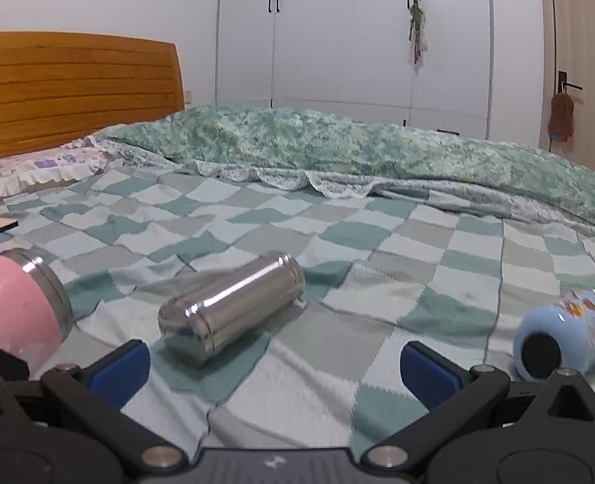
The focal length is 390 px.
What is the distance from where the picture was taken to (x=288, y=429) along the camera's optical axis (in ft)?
0.821

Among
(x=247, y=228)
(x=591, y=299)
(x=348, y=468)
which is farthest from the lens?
(x=247, y=228)

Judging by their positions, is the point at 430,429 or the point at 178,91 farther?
the point at 178,91

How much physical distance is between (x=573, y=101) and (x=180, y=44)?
7.409 ft

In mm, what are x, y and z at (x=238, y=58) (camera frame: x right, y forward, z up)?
(-369, 2298, 1200)

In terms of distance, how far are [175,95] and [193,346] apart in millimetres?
2010

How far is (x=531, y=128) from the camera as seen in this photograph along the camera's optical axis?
67.33 inches

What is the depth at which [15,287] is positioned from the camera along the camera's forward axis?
18.7 centimetres

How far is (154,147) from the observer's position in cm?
121.9

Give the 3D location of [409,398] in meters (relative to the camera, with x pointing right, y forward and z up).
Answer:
(0.091, 0.284, -0.125)

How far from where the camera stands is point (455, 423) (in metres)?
0.066

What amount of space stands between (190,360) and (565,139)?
2.117 metres

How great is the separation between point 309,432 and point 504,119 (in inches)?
79.69

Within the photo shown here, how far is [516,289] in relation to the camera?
480 millimetres

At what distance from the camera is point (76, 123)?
1.425 metres

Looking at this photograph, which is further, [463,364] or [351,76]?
[351,76]

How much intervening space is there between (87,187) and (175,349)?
80.9 cm

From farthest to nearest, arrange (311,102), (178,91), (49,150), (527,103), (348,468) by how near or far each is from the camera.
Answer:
(311,102) → (178,91) → (527,103) → (49,150) → (348,468)

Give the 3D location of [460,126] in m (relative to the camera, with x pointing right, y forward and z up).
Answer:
(0.877, 1.881, 0.623)

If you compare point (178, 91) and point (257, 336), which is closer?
point (257, 336)

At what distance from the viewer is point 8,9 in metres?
1.021

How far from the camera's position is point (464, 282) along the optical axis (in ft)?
1.626

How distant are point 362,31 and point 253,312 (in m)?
2.068
